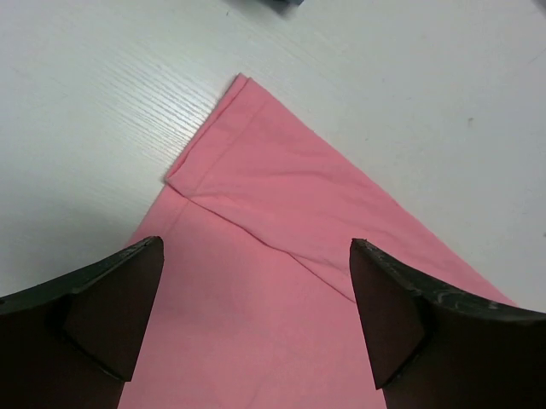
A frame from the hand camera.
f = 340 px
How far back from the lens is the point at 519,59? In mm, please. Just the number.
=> 395
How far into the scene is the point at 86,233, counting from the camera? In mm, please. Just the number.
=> 257
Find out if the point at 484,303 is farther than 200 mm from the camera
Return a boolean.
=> False
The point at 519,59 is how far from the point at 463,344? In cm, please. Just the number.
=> 47.2
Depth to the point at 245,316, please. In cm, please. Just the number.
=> 30.6
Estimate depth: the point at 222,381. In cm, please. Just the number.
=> 30.5
